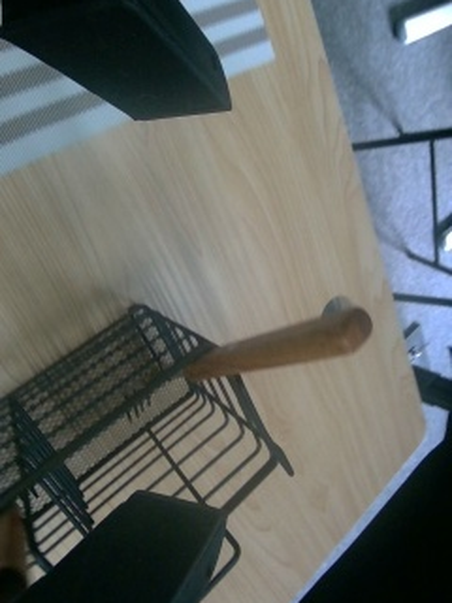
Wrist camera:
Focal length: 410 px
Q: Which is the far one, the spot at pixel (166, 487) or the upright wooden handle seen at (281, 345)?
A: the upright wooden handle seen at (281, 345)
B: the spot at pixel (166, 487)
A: B
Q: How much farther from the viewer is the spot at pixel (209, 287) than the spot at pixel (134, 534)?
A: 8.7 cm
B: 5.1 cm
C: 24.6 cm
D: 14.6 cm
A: C
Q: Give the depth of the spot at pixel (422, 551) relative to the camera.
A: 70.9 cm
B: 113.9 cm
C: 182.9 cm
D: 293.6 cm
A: B
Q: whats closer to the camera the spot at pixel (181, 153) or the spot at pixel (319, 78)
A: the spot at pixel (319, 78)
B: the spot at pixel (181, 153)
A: B
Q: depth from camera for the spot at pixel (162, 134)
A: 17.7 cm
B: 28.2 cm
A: B
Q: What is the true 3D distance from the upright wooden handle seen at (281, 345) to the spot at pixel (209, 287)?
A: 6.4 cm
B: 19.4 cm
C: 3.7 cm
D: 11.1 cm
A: B
